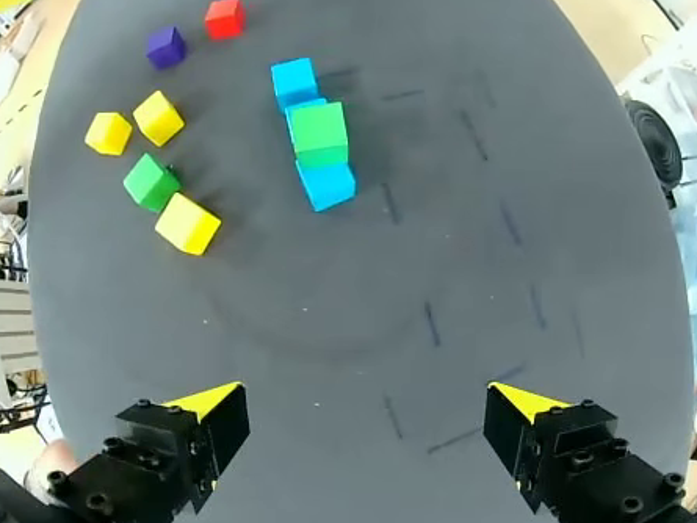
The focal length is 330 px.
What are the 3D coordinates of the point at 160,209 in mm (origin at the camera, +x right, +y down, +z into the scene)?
(-149, -42, 230)

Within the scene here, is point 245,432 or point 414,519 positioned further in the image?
point 414,519

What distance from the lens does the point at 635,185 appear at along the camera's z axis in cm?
22.3

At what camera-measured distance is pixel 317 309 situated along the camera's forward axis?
0.723 feet

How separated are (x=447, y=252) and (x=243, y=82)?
0.222 meters

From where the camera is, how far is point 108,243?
234mm

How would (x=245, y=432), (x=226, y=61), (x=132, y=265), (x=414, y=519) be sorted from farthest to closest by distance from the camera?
(x=226, y=61) → (x=132, y=265) → (x=414, y=519) → (x=245, y=432)

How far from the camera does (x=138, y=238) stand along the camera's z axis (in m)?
0.233

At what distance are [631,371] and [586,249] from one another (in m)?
0.126

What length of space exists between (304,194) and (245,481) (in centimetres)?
22.2

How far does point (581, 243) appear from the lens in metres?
0.219

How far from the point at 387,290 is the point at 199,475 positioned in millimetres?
170

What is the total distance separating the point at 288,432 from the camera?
0.689ft

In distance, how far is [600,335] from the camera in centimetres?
20.9

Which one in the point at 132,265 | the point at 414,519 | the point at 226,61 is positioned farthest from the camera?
the point at 226,61

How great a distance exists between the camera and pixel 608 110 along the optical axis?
23.3 cm

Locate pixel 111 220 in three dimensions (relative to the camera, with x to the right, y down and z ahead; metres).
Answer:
(-0.210, -0.038, 0.237)

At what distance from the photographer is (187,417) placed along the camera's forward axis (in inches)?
2.92

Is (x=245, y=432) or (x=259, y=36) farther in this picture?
(x=259, y=36)

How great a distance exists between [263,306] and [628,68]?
79.78 inches

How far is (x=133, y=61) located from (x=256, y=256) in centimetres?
28.8

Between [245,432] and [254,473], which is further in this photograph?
[254,473]

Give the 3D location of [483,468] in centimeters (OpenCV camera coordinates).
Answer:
(9.9, 15.8, 20.0)
